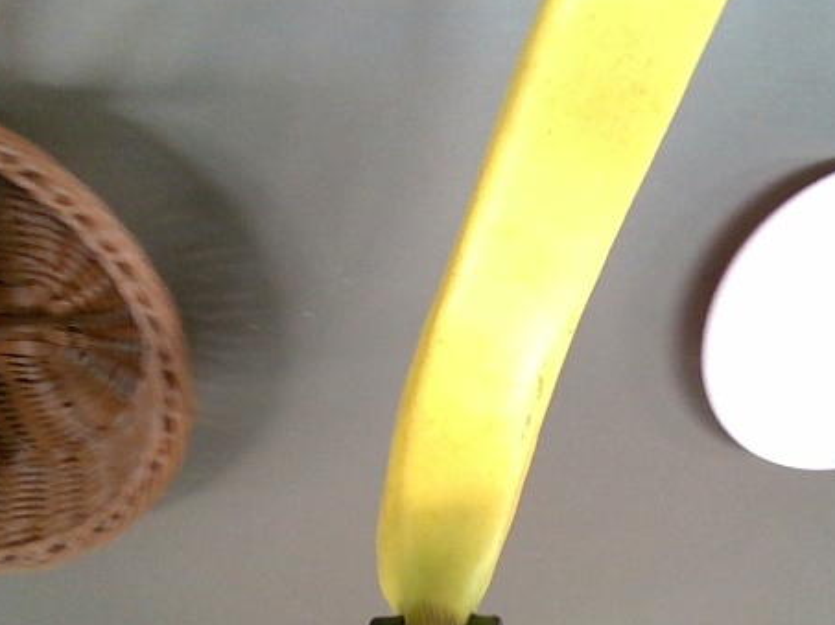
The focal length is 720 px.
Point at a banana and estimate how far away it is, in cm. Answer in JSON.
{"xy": [627, 19], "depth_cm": 13.5}
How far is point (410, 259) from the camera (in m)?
0.391
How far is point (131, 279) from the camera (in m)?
0.304
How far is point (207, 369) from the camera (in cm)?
40.5
